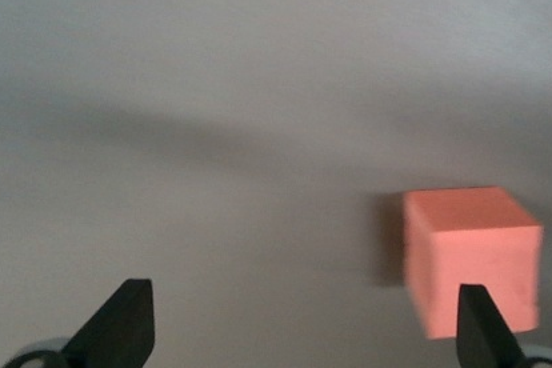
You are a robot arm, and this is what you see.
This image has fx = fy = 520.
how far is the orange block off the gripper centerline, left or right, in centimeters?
right by 7.4 centimeters
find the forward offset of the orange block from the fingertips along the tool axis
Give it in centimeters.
approximately 8.6 centimeters
